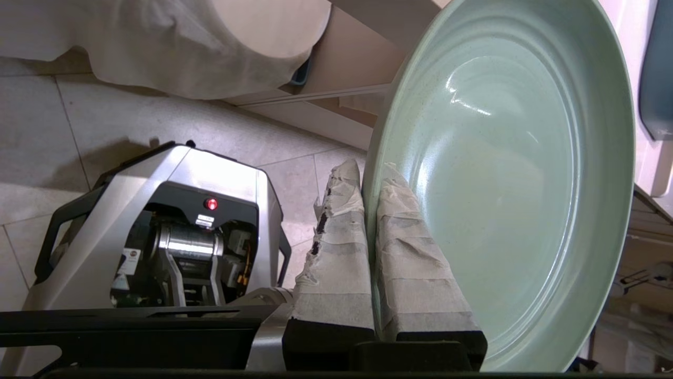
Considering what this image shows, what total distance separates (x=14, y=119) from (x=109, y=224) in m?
0.354

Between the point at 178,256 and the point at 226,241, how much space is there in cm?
12.6

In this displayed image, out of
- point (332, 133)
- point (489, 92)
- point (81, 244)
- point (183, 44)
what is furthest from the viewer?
point (332, 133)

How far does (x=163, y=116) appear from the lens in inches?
38.25

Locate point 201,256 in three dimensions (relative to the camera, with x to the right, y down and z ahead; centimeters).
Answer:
(-34.9, 15.7, 87.4)

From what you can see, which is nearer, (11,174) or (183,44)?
(183,44)

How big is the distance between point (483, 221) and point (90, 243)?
797 millimetres

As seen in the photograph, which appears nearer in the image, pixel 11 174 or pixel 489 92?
pixel 489 92

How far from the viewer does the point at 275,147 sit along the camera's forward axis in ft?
3.933

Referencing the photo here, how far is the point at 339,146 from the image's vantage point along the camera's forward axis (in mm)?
1369

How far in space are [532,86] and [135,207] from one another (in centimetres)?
78.7

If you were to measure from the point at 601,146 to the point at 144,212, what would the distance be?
83.9 centimetres

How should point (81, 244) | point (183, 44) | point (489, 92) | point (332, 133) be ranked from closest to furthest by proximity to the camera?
point (489, 92) → point (183, 44) → point (81, 244) → point (332, 133)

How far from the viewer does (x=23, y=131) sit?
794 millimetres

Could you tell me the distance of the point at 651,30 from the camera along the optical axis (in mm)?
681

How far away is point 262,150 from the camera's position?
1171mm

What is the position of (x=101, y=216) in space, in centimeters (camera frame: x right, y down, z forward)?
(-49.9, 4.4, 71.5)

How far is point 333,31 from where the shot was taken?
0.669 m

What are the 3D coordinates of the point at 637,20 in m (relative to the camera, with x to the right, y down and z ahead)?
(0.547, -0.319, 0.625)

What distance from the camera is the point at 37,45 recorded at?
540 mm

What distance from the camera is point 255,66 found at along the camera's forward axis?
2.105ft

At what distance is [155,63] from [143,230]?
0.380 meters

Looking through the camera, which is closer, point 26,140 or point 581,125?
point 581,125
